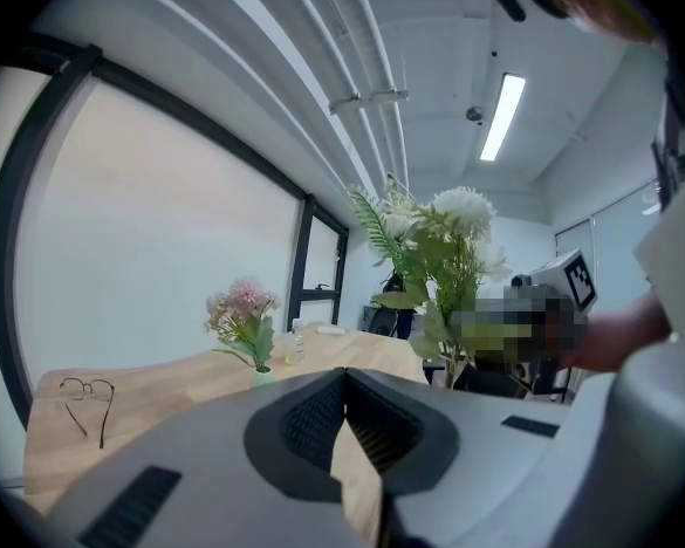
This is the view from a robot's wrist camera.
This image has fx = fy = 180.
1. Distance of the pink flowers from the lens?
11.4 inches
